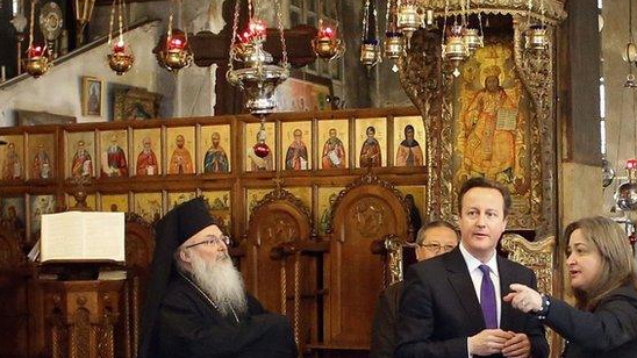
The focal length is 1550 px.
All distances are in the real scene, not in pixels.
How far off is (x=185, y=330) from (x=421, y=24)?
404 centimetres

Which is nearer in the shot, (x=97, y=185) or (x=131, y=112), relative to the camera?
(x=97, y=185)

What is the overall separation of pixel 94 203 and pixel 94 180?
0.22 metres

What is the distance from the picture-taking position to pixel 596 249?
5658 millimetres

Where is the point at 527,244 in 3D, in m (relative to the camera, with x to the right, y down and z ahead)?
(1.41, 0.44, 10.47)

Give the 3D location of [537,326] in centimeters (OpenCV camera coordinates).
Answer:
(77, 52, 548)

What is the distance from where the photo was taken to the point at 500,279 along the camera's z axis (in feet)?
18.0

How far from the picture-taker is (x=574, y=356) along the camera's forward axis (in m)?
5.71

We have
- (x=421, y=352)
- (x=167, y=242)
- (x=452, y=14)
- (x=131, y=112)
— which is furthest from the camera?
(x=131, y=112)

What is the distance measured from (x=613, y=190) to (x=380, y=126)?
401 inches

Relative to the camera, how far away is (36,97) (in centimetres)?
1822

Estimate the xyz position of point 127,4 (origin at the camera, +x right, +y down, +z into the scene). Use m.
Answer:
(-2.57, -2.35, 20.77)

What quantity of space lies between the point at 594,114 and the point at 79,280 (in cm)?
395

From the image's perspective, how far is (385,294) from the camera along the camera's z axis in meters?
7.77

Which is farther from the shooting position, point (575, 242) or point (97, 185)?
point (97, 185)

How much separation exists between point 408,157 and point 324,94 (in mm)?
10788

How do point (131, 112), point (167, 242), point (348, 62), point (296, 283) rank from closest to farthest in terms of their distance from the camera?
point (167, 242), point (296, 283), point (131, 112), point (348, 62)

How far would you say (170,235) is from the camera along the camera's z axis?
683cm

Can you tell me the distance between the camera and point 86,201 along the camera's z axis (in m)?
14.2

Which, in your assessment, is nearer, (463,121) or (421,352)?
(421,352)

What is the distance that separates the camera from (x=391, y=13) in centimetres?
1051

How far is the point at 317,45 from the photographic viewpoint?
1111cm

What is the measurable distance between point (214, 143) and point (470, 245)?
27.4 feet
